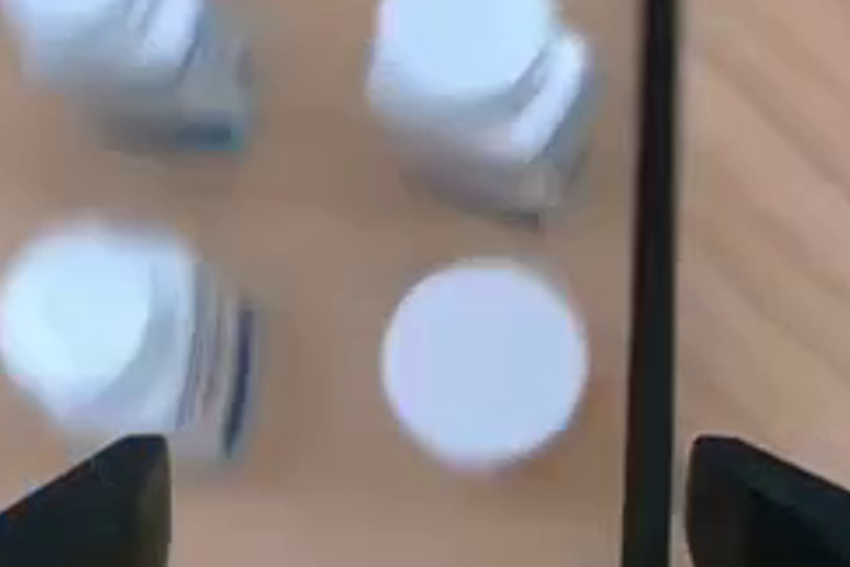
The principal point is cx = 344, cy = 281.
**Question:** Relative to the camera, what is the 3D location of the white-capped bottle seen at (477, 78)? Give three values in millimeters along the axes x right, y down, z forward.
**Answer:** (32, -45, 250)

